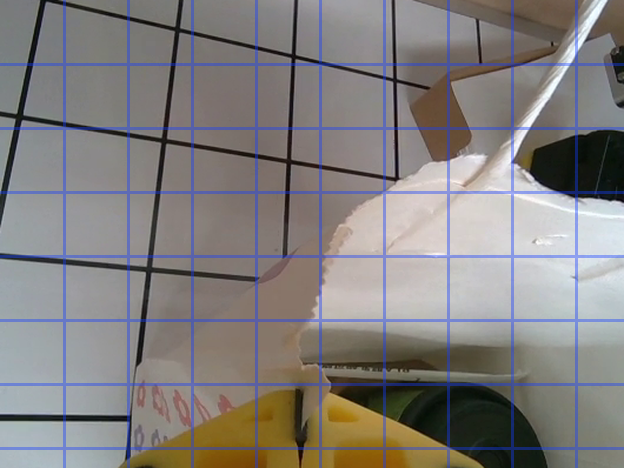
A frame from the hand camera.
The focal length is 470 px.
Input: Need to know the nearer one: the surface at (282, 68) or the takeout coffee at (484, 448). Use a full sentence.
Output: Between the surface at (282, 68) and the takeout coffee at (484, 448), the one closer to the camera is the takeout coffee at (484, 448).
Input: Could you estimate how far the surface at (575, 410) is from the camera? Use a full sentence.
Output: The distance from the camera to the surface at (575, 410) comes out to 24cm.
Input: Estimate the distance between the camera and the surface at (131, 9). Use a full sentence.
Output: The surface at (131, 9) has a depth from the camera of 37cm.
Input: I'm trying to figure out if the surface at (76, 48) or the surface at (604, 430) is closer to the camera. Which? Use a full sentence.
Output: In this photo, of the surface at (76, 48) and the surface at (604, 430), the one closer to the camera is the surface at (604, 430).
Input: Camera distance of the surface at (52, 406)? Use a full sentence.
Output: By my estimate, the surface at (52, 406) is 28cm from the camera.
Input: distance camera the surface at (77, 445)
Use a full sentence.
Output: The distance between the lens and the surface at (77, 445) is 28cm.
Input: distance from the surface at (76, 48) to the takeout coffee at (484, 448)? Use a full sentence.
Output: The takeout coffee at (484, 448) lies at a distance from the surface at (76, 48) of about 38cm.
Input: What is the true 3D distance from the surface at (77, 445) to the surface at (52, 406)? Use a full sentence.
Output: Measured point to point, the surface at (77, 445) and the surface at (52, 406) are 3cm apart.
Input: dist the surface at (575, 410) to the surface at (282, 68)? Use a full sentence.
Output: A string stretched from the surface at (575, 410) to the surface at (282, 68) would measure 33cm.
